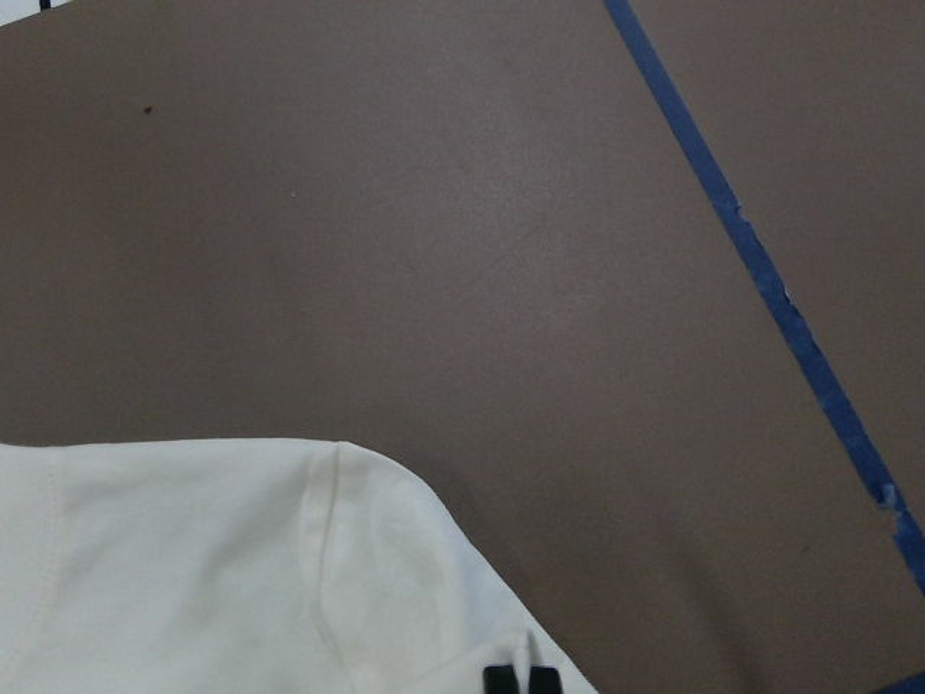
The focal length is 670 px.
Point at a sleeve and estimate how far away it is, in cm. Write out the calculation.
Location: (419, 613)
Opposite edges: (345, 667), (480, 556)
Size in pixels = sqrt((480 - 345)^2 + (667 - 556)^2) = 175 px
Actual size: about 6.0 cm
Depth = focal length * actual size / size in pixels = 670 * 6.0 / 175 = 23.0 cm
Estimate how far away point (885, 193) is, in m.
0.268
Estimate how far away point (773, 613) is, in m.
0.225
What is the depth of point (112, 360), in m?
0.270
